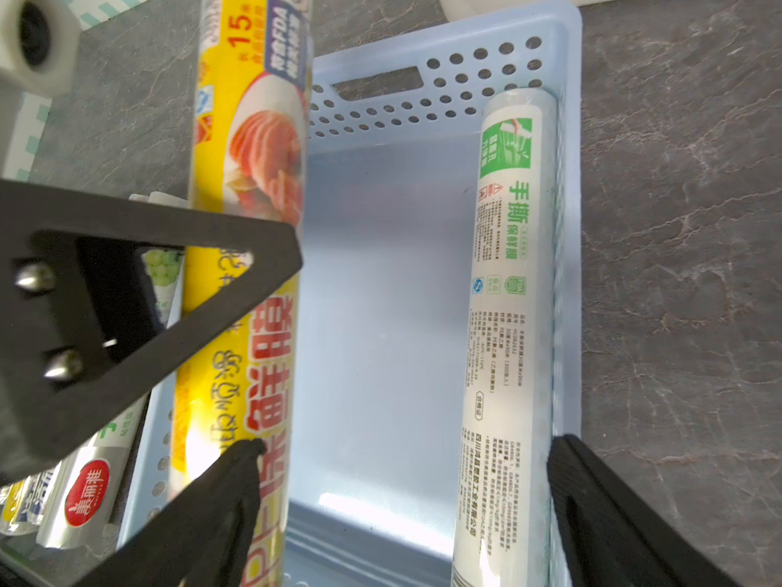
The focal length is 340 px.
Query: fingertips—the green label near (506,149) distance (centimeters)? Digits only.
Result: 18
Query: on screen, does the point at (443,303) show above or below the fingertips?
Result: above
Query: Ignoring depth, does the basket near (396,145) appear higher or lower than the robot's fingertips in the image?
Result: higher
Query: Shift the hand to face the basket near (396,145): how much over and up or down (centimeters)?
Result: left: 1, then up: 4
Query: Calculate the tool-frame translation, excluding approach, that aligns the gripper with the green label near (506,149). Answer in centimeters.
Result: right: 6, then up: 6
